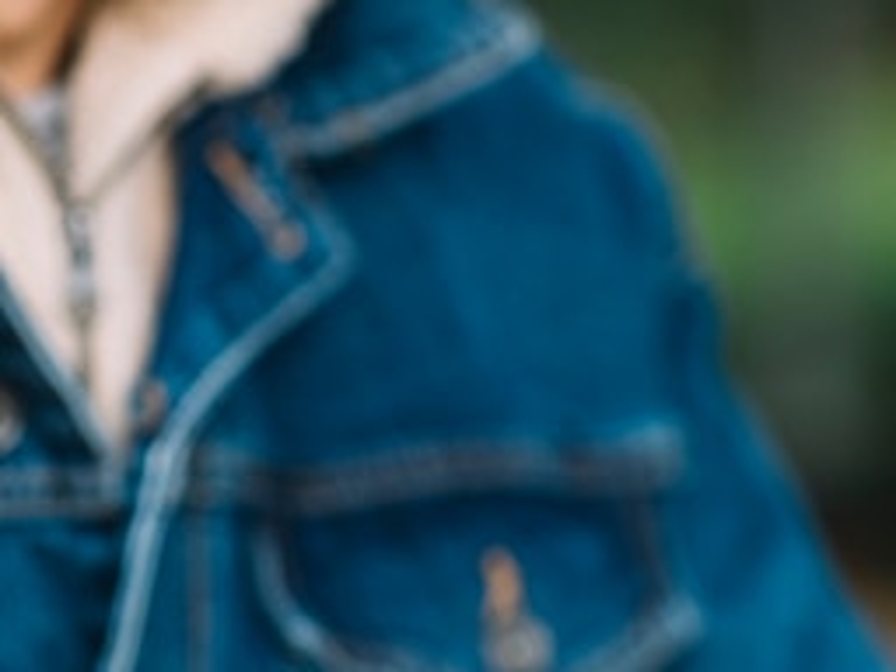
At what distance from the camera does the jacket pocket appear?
1.59m
